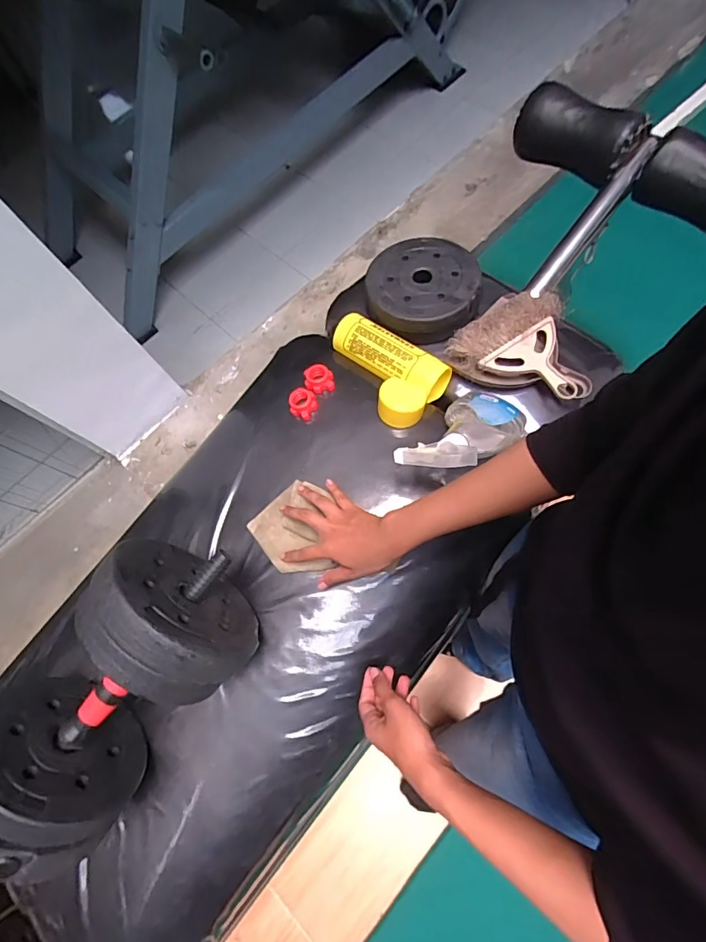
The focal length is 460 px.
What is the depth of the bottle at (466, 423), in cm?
59.4
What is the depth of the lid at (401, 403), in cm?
65.4
